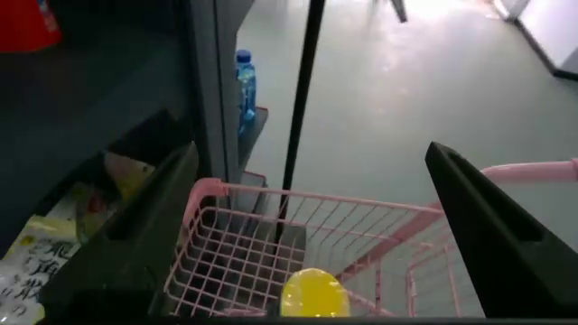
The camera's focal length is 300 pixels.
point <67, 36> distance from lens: 12.5in
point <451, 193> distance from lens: 4.1in
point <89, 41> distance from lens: 12.5in
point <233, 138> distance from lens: 22.9in
